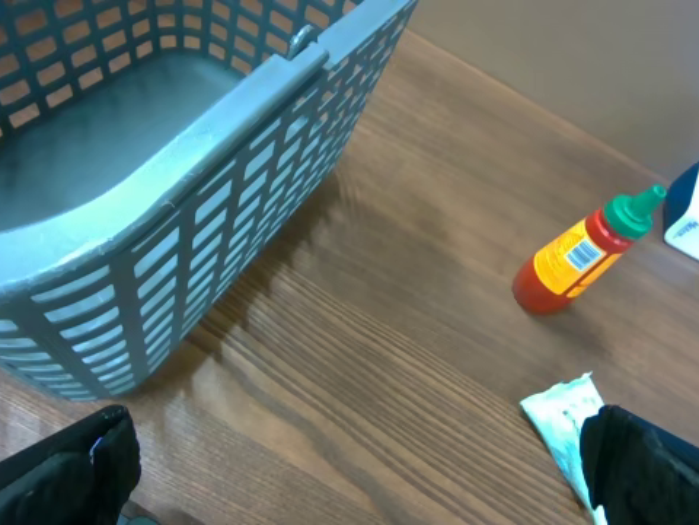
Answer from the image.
the sauce bottle at 574,260–the grey basket at 127,129 distance: 446 millimetres
width across the sauce bottle at 574,260: 47 millimetres
the sauce bottle at 574,260 longest visible dimension: 177 millimetres
the grey basket at 127,129 distance from viewpoint: 456 millimetres
